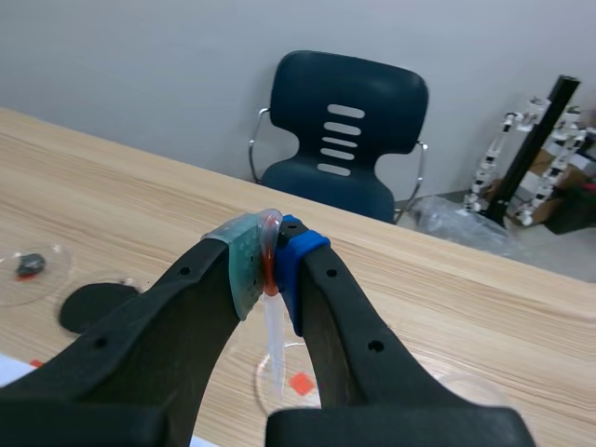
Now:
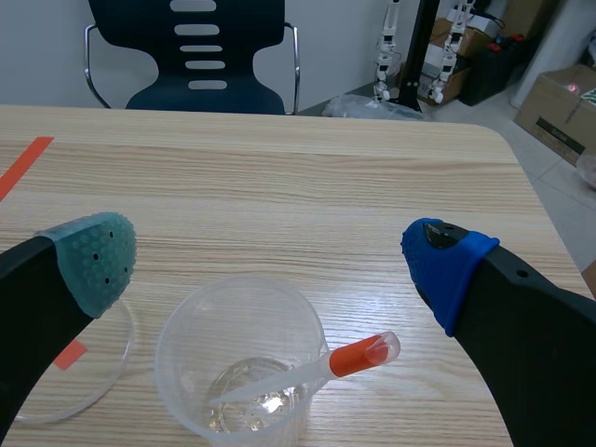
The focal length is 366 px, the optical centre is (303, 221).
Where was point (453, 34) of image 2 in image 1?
[553, 169]
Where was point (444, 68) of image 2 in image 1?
[537, 196]
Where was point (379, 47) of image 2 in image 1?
[479, 164]
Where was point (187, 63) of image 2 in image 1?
[323, 150]
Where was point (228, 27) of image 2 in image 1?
[369, 132]
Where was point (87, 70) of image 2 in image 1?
[252, 141]
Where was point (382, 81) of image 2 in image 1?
[474, 193]
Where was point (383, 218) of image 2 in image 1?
[518, 346]
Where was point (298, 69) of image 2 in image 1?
[420, 179]
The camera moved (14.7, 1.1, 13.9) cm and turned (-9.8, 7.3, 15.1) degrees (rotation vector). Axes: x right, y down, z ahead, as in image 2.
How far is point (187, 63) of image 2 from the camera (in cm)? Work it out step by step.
Same point in image 1: (323, 150)
Lens distortion: small
With the camera's turn undone = (323, 150) rotated by (9.8, -7.3, -15.1) degrees = (248, 86)
Shift in x = 248 - 187 = 61 px
Pixels from centre = 248 - 303 = -55 px
Depth = (focal length * move right - pixels from centre * move ahead) / shift = (366 * 14.7 - (-55) * 13.9) / 61 = (5380.2 - (-764.5)) / 61 = 6144.7 / 61 = 100.7 cm
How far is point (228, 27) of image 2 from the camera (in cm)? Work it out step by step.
Same point in image 1: (369, 132)
Lens distortion: small
With the camera's turn undone = (369, 132) rotated by (9.8, -7.3, -15.1) degrees = (290, 55)
Shift in x = 290 - 228 = 62 px
Pixels from centre = 290 - 303 = -13 px
Depth = (focal length * move right - pixels from centre * move ahead) / shift = (366 * 14.7 - (-13) * 13.9) / 62 = (5380.2 - (-180.7)) / 62 = 5560.9 / 62 = 89.7 cm
